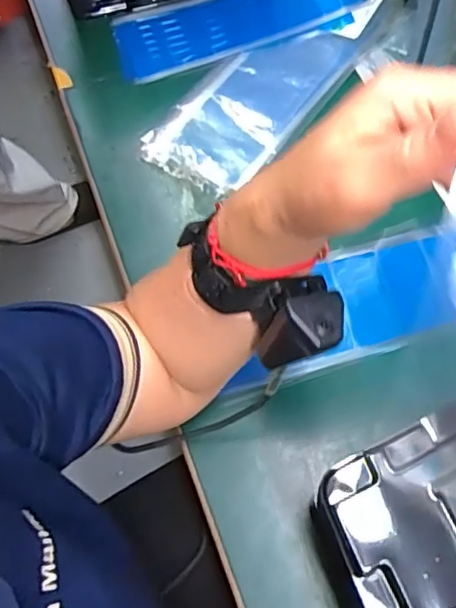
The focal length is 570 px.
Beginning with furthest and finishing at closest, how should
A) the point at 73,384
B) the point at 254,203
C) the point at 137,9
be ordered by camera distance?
the point at 137,9
the point at 73,384
the point at 254,203

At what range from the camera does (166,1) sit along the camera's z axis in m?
0.62

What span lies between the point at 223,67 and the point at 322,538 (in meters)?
0.44

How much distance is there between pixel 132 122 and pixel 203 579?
42.4 centimetres

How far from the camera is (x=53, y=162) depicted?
1.42 metres

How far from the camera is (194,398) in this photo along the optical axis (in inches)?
16.62

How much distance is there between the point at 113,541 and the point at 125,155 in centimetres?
35.1

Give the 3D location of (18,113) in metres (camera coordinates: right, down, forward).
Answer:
(-0.507, -0.478, 1.442)

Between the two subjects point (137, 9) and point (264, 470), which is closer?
point (264, 470)

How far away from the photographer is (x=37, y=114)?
4.744 ft

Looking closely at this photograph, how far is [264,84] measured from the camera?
0.59 m

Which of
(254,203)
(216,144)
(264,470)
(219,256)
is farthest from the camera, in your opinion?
(216,144)

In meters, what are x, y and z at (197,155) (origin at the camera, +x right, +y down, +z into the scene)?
(-0.027, -0.137, 0.514)

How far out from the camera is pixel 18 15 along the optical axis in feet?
4.68

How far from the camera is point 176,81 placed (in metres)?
0.59

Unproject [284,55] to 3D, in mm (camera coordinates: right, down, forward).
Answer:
(60, -270, 582)

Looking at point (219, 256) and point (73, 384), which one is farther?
point (73, 384)

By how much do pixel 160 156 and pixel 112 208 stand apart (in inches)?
2.67

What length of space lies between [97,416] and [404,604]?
0.19 metres

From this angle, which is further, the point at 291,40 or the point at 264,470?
the point at 291,40

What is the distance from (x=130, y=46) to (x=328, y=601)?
0.60 metres

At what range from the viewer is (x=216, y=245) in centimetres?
30.3

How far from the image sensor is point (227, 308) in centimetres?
33.5
